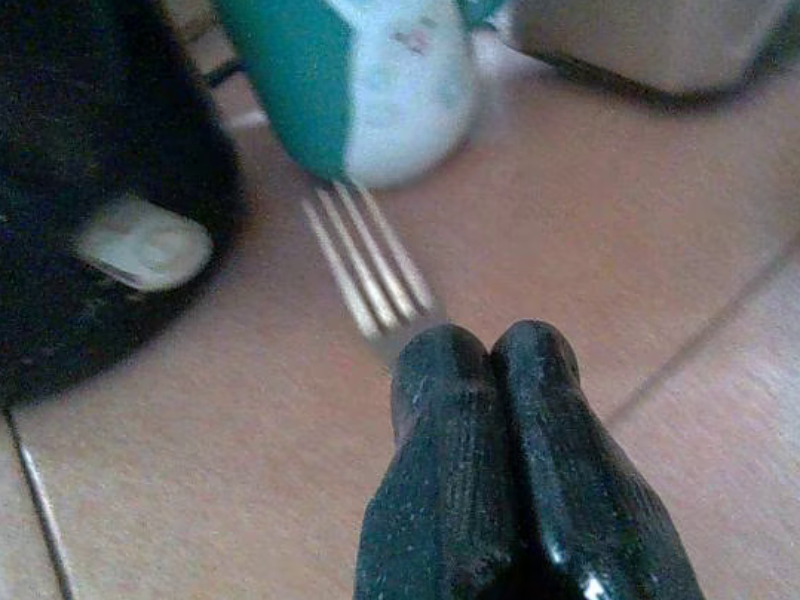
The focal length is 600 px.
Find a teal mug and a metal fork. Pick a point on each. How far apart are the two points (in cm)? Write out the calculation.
Teal mug: at (355, 51), depth ≈ 16.7 cm
Metal fork: at (389, 299), depth ≈ 18.3 cm
Gap in the image plane ≈ 7.0 cm
Depth gap = 18.3 - 16.7 = 1.6 cm
Total distance = √(gap in the image plane² + depth gap²) = √(7.0² + 1.6²) = 7.2 cm
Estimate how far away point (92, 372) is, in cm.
18.6
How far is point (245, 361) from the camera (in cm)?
17.9
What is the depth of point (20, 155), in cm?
13.5
